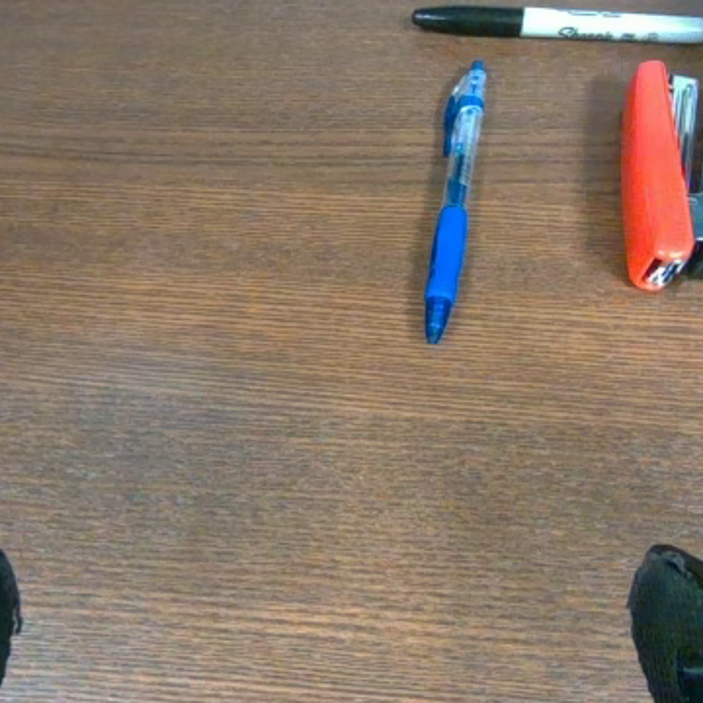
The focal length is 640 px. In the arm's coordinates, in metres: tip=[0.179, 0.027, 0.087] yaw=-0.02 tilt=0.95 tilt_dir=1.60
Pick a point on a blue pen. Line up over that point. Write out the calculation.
Blue pen: pixel (450, 202)
Where the gripper would land: (347, 632)
Offset right in the image ~ 0.041 m
Offset up in the image ~ 0.153 m
Image right, in the arm's axes = (cos(yaw), sin(yaw)) = (cos(-0.02), sin(-0.02)) = (1.000, -0.020)
Image up, in the arm's axes = (-sin(yaw), cos(yaw)) = (0.020, 1.000)
Move = offset right * image right + offset up * image up = 0.041 * (1.000, -0.020) + 0.153 * (0.020, 1.000) = (0.044, 0.152) m
Goal = tip + move = (0.179, 0.027) + (0.044, 0.152) = (0.223, 0.179) m
Distance to move = sqrt(0.044**2 + 0.152**2) = 0.158 m
Lined up to begin with (within 0.02 m)? 0.158 >= 0.02, so no
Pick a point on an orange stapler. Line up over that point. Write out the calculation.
Orange stapler: pixel (668, 176)
Where the gripper would land: (347, 632)
Offset right in the image ~ 0.118 m
Offset up in the image ~ 0.150 m
Image right, in the arm's axes = (cos(yaw), sin(yaw)) = (cos(-0.02), sin(-0.02)) = (1.000, -0.020)
Image up, in the arm's axes = (-sin(yaw), cos(yaw)) = (0.020, 1.000)
Move = offset right * image right + offset up * image up = 0.118 * (1.000, -0.020) + 0.150 * (0.020, 1.000) = (0.121, 0.148) m
Goal = tip + move = (0.179, 0.027) + (0.121, 0.148) = (0.300, 0.175) m
Distance to move = sqrt(0.121**2 + 0.148**2) = 0.191 m
Lined up to begin with (within 0.02 m)? 0.191 >= 0.02, so no
